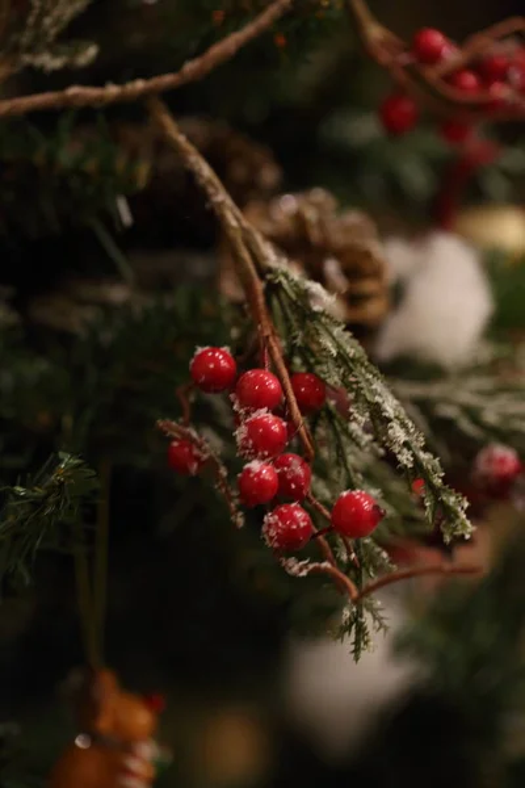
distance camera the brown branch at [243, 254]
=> about 311 mm
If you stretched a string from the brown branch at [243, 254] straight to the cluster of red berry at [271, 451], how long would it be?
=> about 57 mm
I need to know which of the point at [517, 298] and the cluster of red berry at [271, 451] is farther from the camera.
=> the point at [517, 298]
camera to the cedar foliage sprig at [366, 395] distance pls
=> about 284 mm
